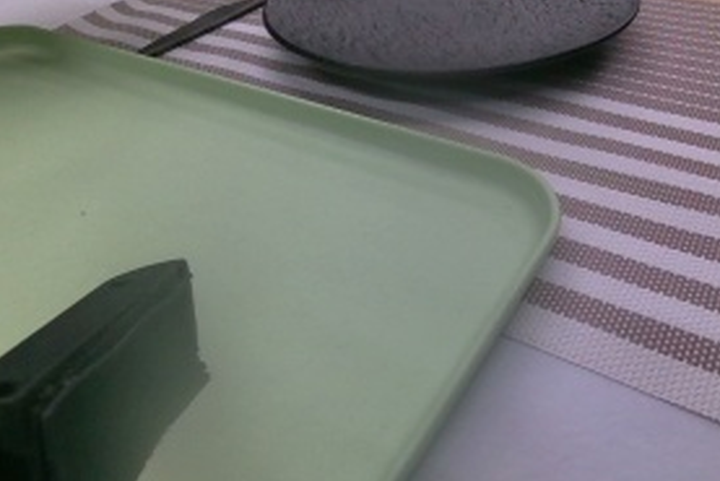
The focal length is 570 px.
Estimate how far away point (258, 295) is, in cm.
18.1
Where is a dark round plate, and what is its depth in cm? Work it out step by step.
Location: (448, 6)
Opposite edges: (266, 7), (638, 7)
Apparent span = 638 - 266 = 372 px
Physical span: about 20.1 cm
Distance from the camera = focal length * physical span / apparent span = 570 * 20.1 / 372 = 30.8 cm
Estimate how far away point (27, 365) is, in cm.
6.1
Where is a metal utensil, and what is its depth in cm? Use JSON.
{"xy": [217, 16], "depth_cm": 36.9}
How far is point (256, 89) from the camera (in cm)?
26.1
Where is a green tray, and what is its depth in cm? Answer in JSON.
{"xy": [76, 162], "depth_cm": 24.4}
